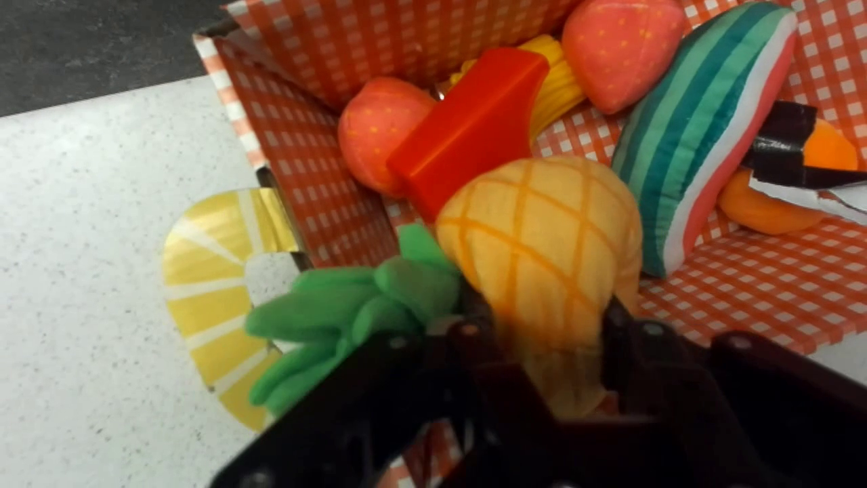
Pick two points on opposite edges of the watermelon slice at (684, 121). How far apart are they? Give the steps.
True size: about 4.9 cm
Edge pixels: (642, 98), (743, 155)
Size in the image = sqrt((743 - 642)^2 + (155 - 98)^2) = 116 px
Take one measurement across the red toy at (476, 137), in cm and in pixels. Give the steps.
True size: about 7.4 cm
Edge pixels: (414, 205), (547, 60)
Size in the image = sqrt((547 - 414)^2 + (205 - 60)^2) = 197 px
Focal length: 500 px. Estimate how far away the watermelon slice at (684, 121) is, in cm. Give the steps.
Distance from the camera = focal length * true size / size in the image = 500 * 4.9 / 116 = 21.1 cm
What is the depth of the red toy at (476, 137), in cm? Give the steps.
Distance from the camera = focal length * true size / size in the image = 500 * 7.4 / 197 = 18.8 cm
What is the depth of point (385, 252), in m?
0.23
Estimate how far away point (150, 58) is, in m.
1.06
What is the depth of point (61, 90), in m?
1.06
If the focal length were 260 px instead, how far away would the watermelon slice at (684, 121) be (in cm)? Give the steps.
Distance from the camera = focal length * true size / size in the image = 260 * 4.9 / 116 = 11.0 cm
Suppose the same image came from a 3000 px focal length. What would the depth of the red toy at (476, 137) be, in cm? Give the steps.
Distance from the camera = focal length * true size / size in the image = 3000 * 7.4 / 197 = 112.7 cm
